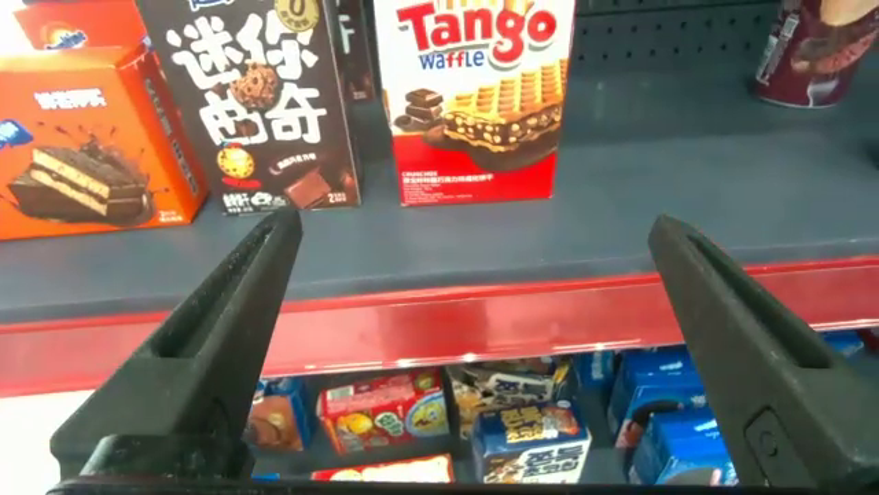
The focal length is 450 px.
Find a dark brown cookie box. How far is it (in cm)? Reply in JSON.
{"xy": [260, 110], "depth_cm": 23.5}
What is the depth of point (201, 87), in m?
0.23
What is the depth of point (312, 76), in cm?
22.8
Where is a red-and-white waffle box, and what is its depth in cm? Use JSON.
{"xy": [477, 96], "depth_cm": 23.9}
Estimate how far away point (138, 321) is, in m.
0.23
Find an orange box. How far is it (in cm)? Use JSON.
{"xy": [76, 138], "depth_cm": 24.2}
